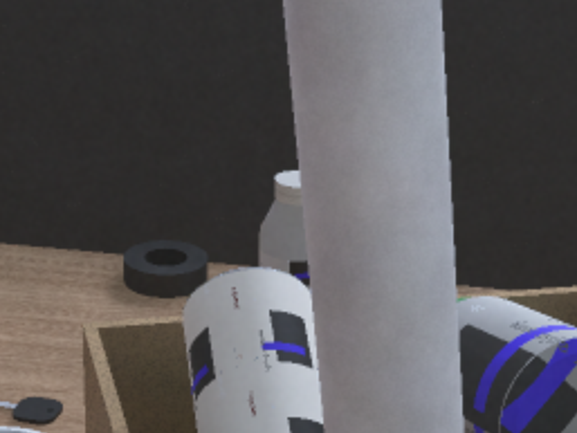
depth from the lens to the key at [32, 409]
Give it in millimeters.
999 millimeters from the camera.
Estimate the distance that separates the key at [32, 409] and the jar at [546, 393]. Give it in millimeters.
Around 378 millimeters.
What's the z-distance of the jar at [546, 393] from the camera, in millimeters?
That's 756 millimeters.
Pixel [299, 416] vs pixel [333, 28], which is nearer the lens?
It's pixel [333, 28].
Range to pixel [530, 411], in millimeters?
Pixel [530, 411] sits about 754 millimeters away.
